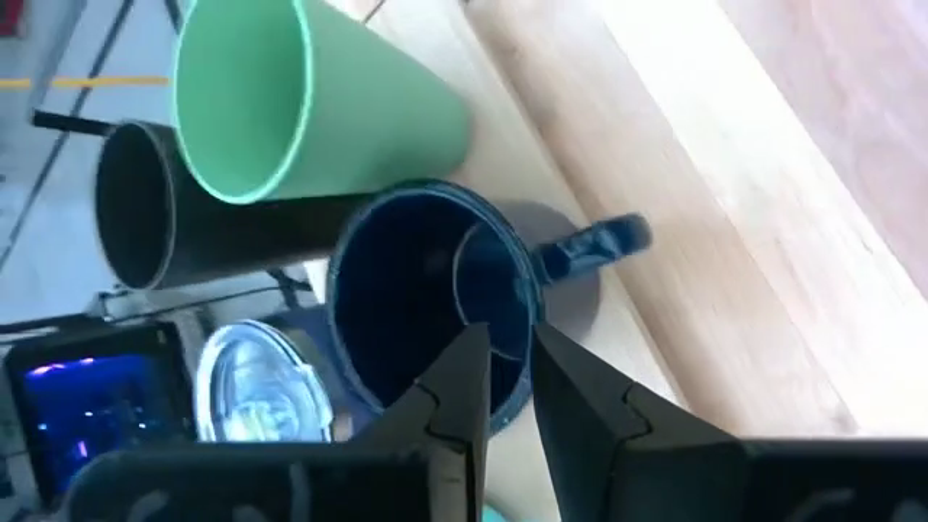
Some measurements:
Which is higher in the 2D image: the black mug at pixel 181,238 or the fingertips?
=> The black mug at pixel 181,238 is higher in the 2D image.
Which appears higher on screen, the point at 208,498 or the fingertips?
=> In the photo, the fingertips appear higher than the point at 208,498.
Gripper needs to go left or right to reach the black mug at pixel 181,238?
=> Pretty sure it's left.
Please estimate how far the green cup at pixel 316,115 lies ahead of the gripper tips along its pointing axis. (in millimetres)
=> Estimated 68 mm.
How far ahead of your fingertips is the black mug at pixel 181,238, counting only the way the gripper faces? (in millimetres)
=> Estimated 88 mm.
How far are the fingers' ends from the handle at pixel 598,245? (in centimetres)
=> It measures 6.2 cm.
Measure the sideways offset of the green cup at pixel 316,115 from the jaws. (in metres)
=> 0.061 m left or so.
